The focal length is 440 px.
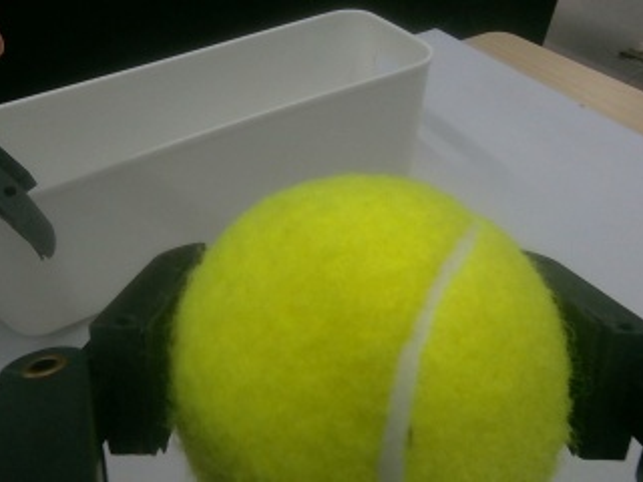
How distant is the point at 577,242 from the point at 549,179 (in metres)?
0.061

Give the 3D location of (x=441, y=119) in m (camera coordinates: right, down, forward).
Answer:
(0.101, -0.103, 0.373)

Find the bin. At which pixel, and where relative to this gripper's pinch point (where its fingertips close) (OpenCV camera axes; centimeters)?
(216, 201), offset (-6.2, -2.7, 12.0)

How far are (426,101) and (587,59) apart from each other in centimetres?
195.7

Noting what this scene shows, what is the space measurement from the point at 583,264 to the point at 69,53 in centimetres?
107.4

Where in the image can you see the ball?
(366, 340)

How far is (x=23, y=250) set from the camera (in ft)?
0.642

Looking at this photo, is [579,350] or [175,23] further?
[175,23]

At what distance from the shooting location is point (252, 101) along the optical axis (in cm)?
30.1

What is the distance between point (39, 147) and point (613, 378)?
0.951 ft

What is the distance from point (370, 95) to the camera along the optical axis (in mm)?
234

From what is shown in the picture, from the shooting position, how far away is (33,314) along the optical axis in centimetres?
22.4

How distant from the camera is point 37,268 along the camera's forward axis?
0.206 m

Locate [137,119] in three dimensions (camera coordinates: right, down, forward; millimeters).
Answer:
(-115, -76, 270)

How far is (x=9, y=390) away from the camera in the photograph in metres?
0.054

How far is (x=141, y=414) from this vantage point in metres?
0.066

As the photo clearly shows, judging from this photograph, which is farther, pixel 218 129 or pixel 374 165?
pixel 374 165

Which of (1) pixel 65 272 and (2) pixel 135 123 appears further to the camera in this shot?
(2) pixel 135 123

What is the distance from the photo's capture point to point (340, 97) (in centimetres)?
22.6
